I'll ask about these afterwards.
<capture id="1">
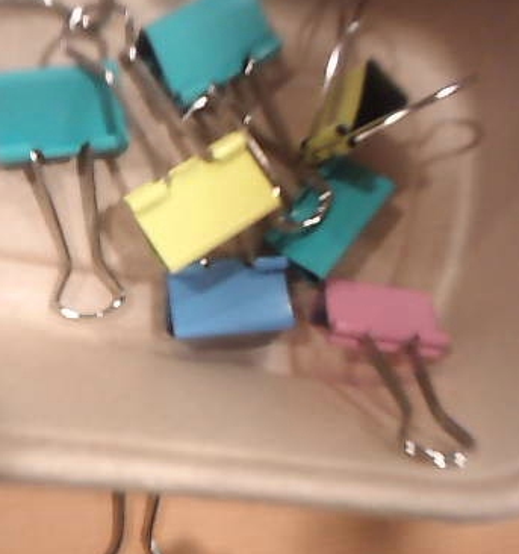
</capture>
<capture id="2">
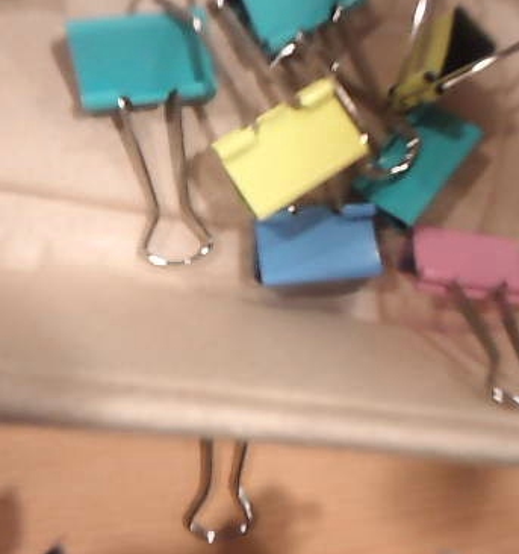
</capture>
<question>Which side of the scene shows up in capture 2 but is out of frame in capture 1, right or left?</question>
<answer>Left</answer>
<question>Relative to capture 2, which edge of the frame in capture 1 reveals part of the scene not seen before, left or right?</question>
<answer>Right</answer>
